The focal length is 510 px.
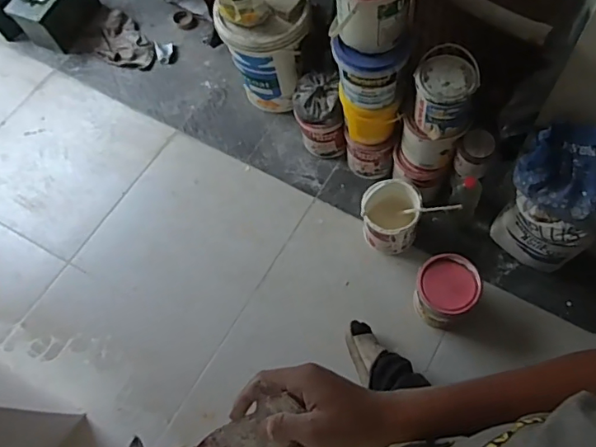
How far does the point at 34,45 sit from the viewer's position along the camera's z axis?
2192 millimetres

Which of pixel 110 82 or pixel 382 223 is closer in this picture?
pixel 382 223

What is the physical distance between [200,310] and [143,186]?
0.502 m

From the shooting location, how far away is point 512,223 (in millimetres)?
1510

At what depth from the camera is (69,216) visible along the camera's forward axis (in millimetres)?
1867

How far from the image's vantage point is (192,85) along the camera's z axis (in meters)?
2.064

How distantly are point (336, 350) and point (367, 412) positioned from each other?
117.4 cm

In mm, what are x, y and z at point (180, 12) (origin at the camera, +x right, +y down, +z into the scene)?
(-471, -876, 2222)

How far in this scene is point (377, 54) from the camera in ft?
4.248

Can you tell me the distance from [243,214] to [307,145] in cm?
34.9

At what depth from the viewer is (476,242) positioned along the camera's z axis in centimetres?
161.8

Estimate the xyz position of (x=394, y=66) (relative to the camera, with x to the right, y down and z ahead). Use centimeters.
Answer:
(25.5, -40.6, 130.8)

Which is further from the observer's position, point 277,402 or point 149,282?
point 149,282

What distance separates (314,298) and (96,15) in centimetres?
147.2

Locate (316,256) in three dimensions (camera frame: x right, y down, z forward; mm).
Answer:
(71, 107, 1681)

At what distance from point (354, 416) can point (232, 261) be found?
1318 mm

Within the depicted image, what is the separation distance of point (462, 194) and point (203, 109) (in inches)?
41.66

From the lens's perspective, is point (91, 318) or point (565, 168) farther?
point (91, 318)

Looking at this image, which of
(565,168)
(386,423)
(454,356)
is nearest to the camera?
(386,423)

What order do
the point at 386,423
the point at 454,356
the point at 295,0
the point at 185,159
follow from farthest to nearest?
the point at 185,159
the point at 295,0
the point at 454,356
the point at 386,423

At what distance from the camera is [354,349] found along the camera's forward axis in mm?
1457

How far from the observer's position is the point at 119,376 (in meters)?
1.636

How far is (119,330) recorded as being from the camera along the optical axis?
1.692 meters
